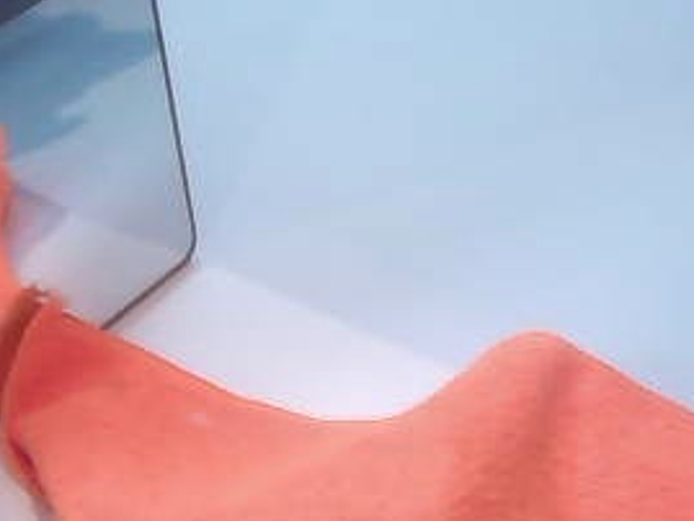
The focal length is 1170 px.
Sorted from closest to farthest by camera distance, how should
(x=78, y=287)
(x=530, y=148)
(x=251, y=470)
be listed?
(x=251, y=470) < (x=78, y=287) < (x=530, y=148)

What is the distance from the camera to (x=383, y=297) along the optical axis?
0.34 m

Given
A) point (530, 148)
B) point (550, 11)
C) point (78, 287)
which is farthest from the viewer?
point (550, 11)

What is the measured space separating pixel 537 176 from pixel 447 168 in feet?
0.10

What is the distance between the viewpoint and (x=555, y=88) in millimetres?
429

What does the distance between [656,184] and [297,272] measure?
0.14 meters

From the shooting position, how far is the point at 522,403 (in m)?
0.28

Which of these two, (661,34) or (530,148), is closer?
(530,148)

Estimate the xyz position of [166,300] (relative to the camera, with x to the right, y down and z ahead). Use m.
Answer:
(-0.051, 0.011, 0.328)

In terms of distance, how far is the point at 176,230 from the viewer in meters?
0.34

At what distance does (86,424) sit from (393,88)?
0.602 feet

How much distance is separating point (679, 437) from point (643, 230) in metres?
0.10

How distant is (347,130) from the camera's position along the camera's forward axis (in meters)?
0.39

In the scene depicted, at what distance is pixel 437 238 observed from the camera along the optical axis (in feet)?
1.20

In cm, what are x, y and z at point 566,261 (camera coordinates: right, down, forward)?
(6.9, 0.1, 37.1)

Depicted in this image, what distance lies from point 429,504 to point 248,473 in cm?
4.7

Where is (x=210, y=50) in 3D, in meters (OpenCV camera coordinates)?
(-0.047, -0.071, 0.402)

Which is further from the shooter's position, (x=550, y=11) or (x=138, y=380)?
(x=550, y=11)

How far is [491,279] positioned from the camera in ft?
1.18

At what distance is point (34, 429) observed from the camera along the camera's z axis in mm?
272

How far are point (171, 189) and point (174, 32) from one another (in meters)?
0.08

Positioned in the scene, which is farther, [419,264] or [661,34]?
[661,34]

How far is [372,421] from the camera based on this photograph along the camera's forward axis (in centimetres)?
28.5
